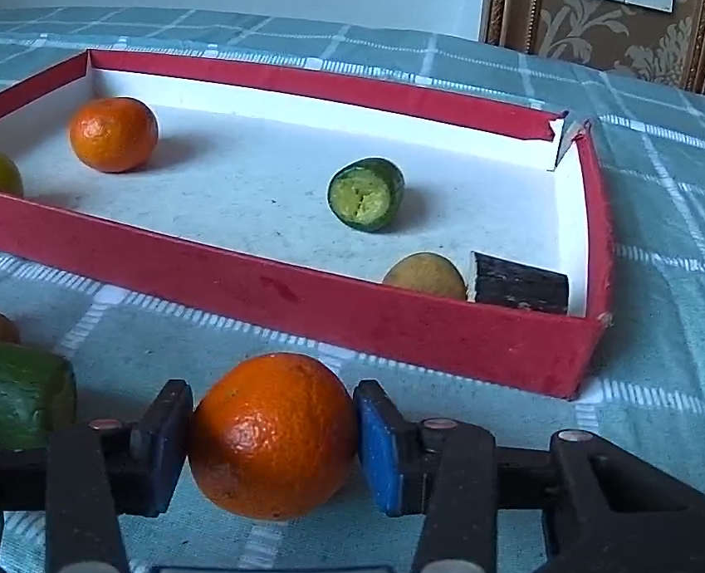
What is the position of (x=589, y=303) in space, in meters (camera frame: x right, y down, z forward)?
(0.088, 0.007, 0.219)

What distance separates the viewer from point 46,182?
289 mm

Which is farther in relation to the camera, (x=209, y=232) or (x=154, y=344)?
(x=209, y=232)

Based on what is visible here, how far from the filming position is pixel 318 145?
1.139 ft

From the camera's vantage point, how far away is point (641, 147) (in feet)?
1.39

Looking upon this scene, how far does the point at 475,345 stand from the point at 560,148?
19.3 cm

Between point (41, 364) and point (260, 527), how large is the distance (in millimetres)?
75

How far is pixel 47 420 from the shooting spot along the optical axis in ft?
0.49

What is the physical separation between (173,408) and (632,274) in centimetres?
23.8

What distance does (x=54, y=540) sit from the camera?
0.06 metres

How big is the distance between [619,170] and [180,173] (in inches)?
10.93

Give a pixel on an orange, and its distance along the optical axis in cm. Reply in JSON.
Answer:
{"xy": [272, 434], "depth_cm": 11.9}

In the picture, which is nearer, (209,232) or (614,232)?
(209,232)

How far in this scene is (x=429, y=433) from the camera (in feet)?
0.33

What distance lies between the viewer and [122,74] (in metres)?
0.38

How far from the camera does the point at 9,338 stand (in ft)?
0.59

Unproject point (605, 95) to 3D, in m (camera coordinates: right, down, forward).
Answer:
(0.234, -0.168, 0.512)

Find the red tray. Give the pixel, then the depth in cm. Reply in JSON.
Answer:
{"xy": [261, 286], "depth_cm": 20.7}
